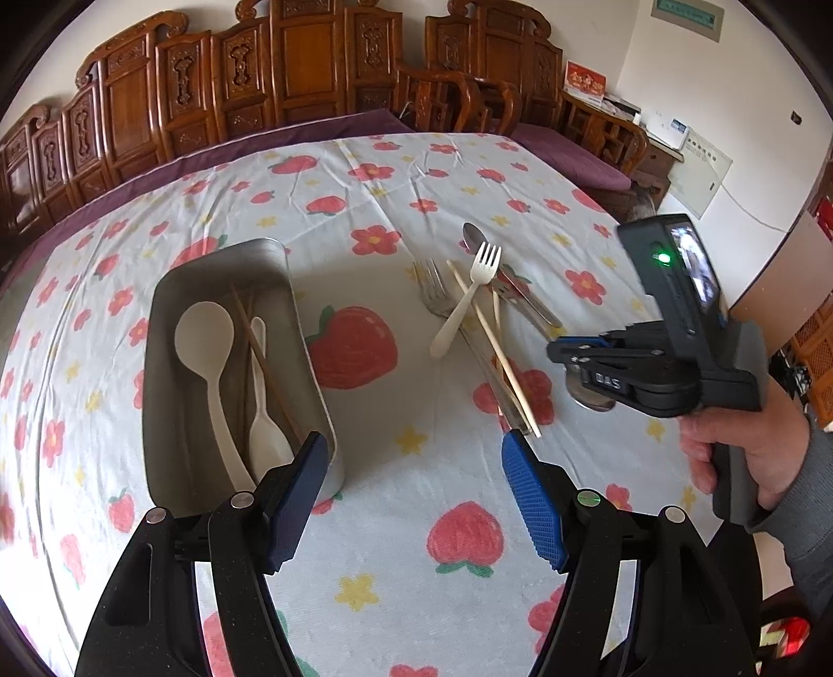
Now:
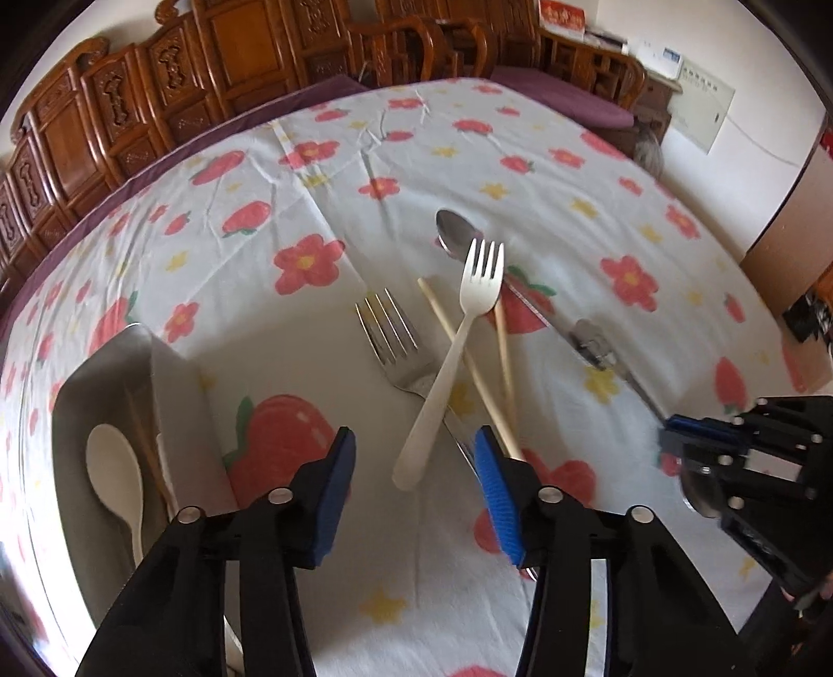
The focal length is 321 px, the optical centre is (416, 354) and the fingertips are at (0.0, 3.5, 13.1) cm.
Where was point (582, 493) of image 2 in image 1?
[542, 389]
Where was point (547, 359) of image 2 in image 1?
[522, 314]
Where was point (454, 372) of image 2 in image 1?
[466, 308]
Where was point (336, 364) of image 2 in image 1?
[394, 295]
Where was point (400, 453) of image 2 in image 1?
[434, 339]
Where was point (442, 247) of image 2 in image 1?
[464, 246]
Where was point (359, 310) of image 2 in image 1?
[410, 270]
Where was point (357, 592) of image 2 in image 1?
[395, 428]
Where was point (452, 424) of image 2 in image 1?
[465, 333]
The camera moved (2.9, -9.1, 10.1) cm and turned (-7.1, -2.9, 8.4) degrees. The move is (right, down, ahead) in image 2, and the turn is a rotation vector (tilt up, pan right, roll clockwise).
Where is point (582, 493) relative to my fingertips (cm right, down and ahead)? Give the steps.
Same point in image 1: (542, 389)
Lens distortion: too large to triangulate
Depth by eye ≈ 14.0 cm
Right of the camera ≈ 8.7 cm
Down from the camera ≈ 7.3 cm
Offset = (right, down, depth) - fingertips = (8.7, 7.3, 14.0) - (0.0, 3.5, 13.1) = (8.7, 3.8, 0.9) cm
Would closing now pinch that exact spot? no
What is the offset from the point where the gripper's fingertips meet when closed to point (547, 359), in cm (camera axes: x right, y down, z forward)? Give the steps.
Same point in image 1: (522, 314)
Lens distortion: small
Without the rotation = (522, 314) rotated by (7.1, 2.9, -8.4) degrees = (533, 255)
Parallax in y = 255 - 359 = -104 px
Pixels from centre = 255 - 354 = -99 px
Depth = (focal length · move down - pixels from centre · move ahead) / parallax = (321 · (-9.1) - (-99) · 10.1) / (-104) = (-2921.1 - (-999.9)) / (-104) = -1921.2 / (-104) = 18.5 cm
Right of the camera ≈ 8.1 cm
Down from the camera ≈ 0.3 cm
Offset = (right, down, depth) - fingertips = (8.1, 0.3, 18.5) - (0.0, 3.5, 13.1) = (8.1, -3.2, 5.4) cm
Would closing now pinch that exact spot? no
